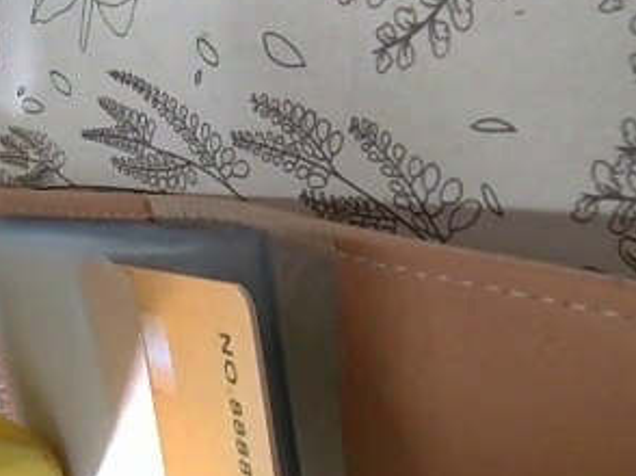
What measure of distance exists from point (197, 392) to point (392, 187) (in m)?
0.037

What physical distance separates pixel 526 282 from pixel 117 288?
0.061m

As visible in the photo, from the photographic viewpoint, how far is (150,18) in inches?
4.71

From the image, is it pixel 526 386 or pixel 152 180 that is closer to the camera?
pixel 526 386

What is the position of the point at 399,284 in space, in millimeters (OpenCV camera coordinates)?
(9, 5, 96)

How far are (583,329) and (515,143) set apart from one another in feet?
0.069

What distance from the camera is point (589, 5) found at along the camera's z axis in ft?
0.269

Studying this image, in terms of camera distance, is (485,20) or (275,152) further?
(275,152)

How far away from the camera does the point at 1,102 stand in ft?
0.491

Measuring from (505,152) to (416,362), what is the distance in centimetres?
2.5

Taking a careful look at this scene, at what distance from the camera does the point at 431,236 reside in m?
0.100

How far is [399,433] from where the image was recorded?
0.328 feet

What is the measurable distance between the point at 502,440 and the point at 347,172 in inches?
1.47

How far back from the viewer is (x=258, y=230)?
0.362ft

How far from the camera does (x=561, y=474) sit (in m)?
0.087

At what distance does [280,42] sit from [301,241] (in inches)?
0.97

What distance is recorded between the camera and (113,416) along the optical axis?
0.430 feet

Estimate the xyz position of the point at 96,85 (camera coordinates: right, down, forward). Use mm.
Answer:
(-34, -23, 131)

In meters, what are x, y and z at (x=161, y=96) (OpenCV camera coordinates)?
(-0.023, -0.020, 0.123)

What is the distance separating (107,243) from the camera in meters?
0.123
